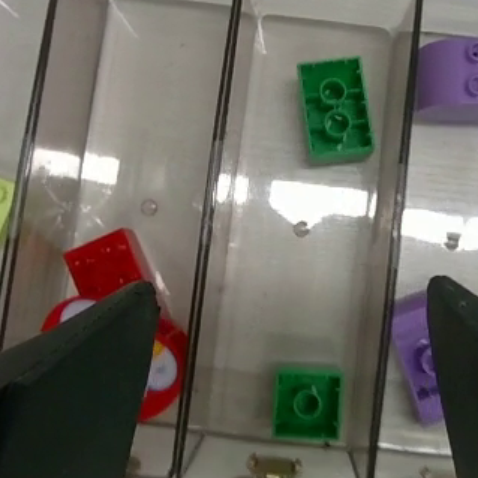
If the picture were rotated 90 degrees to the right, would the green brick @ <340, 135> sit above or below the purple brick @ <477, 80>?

above

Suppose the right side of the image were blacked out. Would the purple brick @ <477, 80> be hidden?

yes

